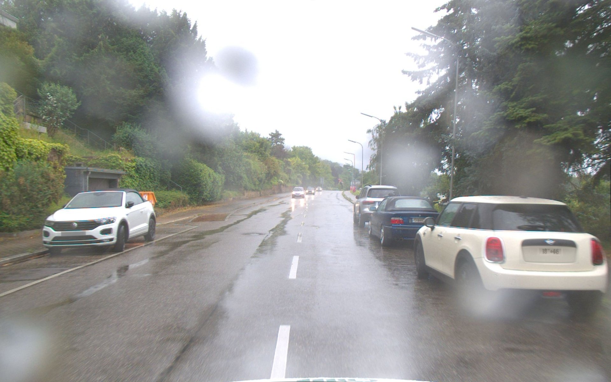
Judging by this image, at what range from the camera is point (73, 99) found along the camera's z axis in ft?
97.0

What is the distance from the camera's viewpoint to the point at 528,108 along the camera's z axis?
40.4 ft

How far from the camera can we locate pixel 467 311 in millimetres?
6260

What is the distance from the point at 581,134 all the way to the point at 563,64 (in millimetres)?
2863

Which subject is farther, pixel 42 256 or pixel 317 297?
pixel 42 256

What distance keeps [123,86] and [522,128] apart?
32499mm

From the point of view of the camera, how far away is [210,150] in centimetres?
3922

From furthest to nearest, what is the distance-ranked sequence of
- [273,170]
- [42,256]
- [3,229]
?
[273,170] > [3,229] > [42,256]

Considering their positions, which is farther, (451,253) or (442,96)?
(442,96)

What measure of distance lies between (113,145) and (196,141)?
5962mm

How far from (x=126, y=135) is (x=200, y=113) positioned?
6614mm

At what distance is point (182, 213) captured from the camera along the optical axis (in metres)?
30.5

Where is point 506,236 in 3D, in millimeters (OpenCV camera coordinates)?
(2366, 562, 6197)

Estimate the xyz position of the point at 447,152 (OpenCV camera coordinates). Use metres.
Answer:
(8.13, -1.96, 30.38)

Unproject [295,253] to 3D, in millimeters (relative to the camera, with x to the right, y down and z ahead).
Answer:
(-348, 1487, 12144)

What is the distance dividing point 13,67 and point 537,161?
34.2 metres

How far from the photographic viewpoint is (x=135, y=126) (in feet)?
112

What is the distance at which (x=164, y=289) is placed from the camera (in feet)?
26.3

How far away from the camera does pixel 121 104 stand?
33.6 m

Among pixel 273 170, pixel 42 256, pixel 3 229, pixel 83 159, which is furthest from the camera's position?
pixel 273 170

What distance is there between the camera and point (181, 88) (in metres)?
33.3

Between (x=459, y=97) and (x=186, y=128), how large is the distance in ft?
59.7

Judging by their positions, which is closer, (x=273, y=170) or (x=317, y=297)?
(x=317, y=297)
